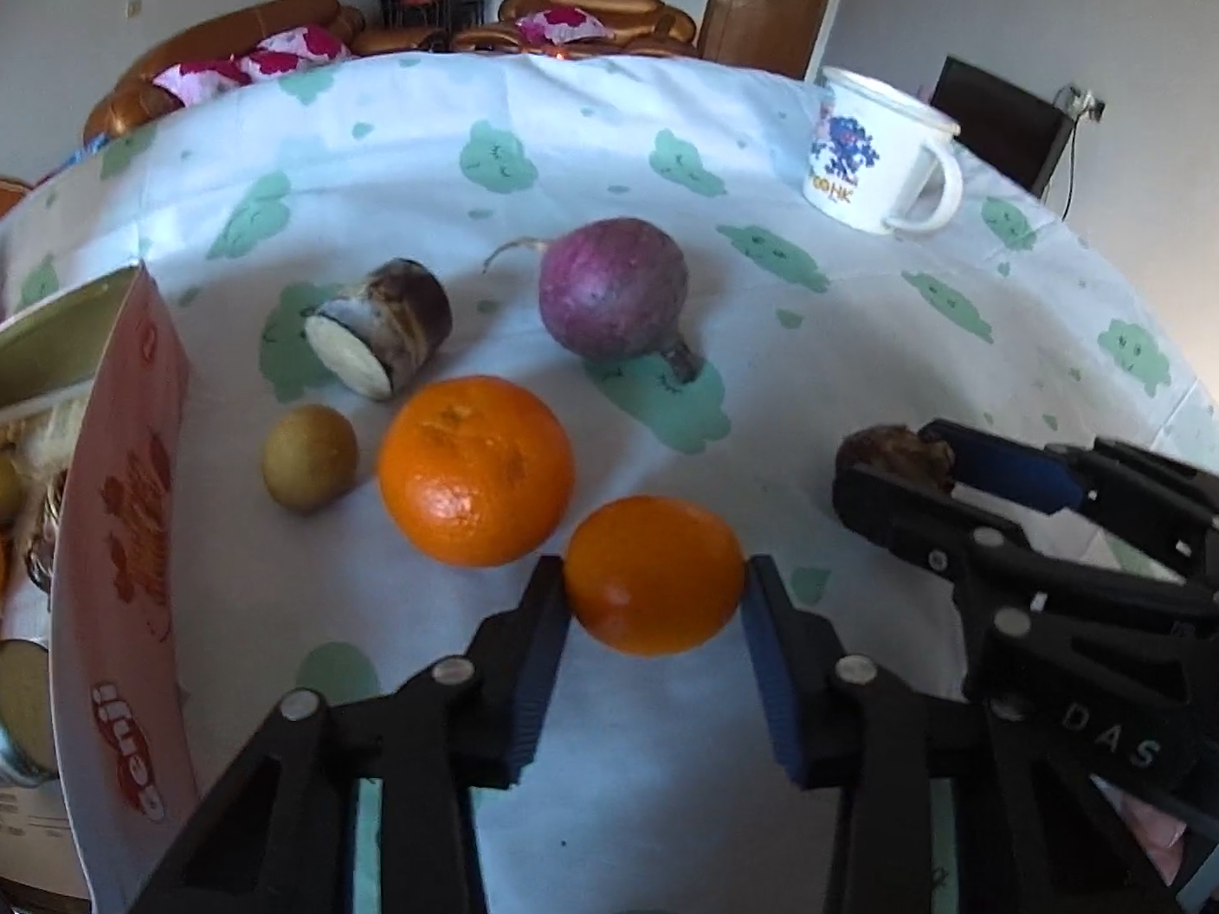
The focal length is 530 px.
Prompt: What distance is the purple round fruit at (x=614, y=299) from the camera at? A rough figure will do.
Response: I'd say 6 inches.

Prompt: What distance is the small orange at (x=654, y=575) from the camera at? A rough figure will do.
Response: I'd say 4 inches.

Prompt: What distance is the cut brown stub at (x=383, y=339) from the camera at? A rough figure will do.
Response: I'd say 5 inches.

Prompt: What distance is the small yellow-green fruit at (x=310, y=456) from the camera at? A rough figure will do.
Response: I'd say 4 inches.

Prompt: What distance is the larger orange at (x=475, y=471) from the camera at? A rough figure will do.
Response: I'd say 4 inches.

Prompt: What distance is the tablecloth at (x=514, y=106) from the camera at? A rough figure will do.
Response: I'd say 11 inches.

